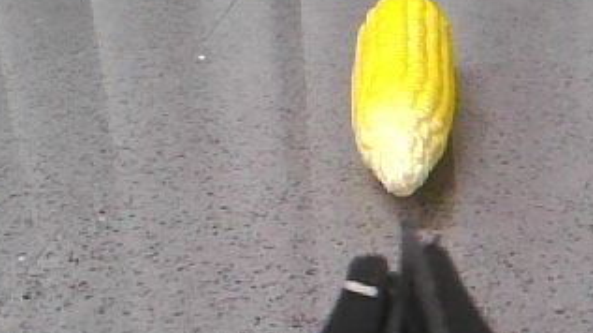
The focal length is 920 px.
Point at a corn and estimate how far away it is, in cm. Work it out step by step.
Position in the image: (406, 90)
Opposite edges: (350, 94), (459, 94)
Size in the image = 459 - 350 = 109 px
Physical size ≈ 4.8 cm
Depth = focal length × physical size / size in the image = 920 × 4.8 / 109 = 40.5 cm
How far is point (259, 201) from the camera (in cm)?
37.9
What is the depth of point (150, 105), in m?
0.487
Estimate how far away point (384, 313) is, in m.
0.095
